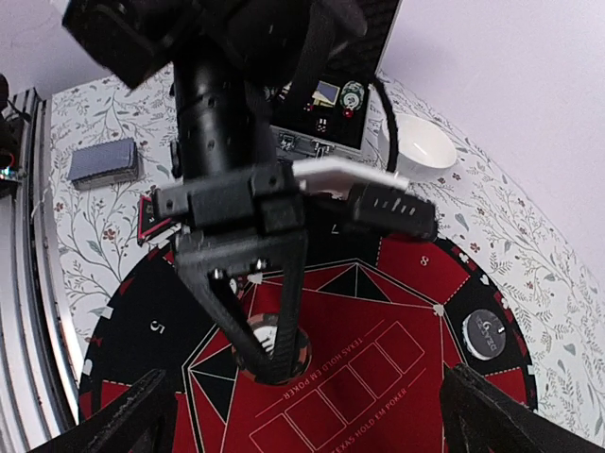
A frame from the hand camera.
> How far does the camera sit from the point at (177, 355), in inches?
10 inches.
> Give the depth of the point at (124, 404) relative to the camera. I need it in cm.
7 centimetres.
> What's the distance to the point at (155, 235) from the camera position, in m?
0.33 metres.
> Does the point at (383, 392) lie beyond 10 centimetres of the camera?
Yes.
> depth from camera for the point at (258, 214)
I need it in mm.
140 millimetres.
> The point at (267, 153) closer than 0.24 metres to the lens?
Yes.
